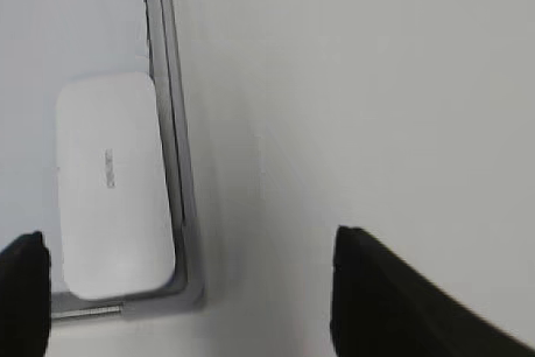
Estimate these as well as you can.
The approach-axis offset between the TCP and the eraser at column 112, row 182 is 19.1 cm.
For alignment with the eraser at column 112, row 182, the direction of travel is left.
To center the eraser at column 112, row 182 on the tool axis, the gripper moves 4.0 cm to the left and 8.0 cm down.
